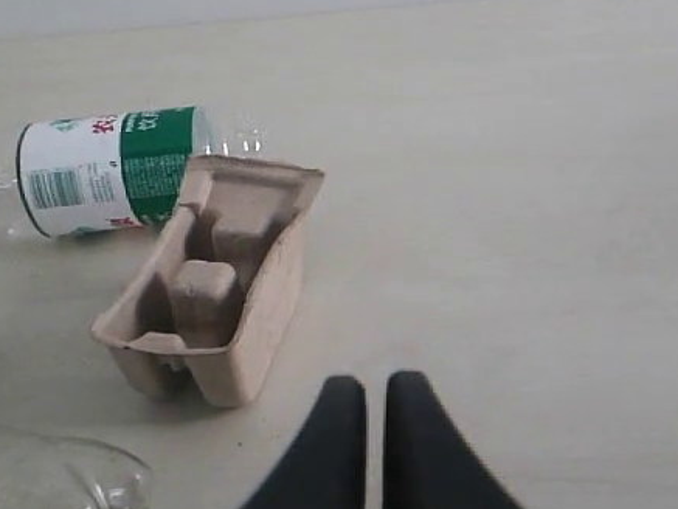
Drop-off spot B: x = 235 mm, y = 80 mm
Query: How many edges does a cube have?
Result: Twelve edges
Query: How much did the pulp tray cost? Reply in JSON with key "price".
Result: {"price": "can't tell from the photo"}
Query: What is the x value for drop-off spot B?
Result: The x value for drop-off spot B is 235 mm.
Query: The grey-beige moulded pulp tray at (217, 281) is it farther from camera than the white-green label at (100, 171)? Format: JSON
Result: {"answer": false}
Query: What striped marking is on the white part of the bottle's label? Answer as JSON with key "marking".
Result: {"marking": "barcode"}
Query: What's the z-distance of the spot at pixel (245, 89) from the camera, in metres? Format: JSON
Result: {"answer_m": 0.561}
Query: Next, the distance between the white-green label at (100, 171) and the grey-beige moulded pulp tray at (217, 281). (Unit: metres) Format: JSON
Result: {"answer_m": 0.119}
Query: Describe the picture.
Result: A moulded pulp tray and a clear bottle lying on its side rest on a pale surface, with part of a transparent object at the lower left and dark gripper fingers at the bottom.
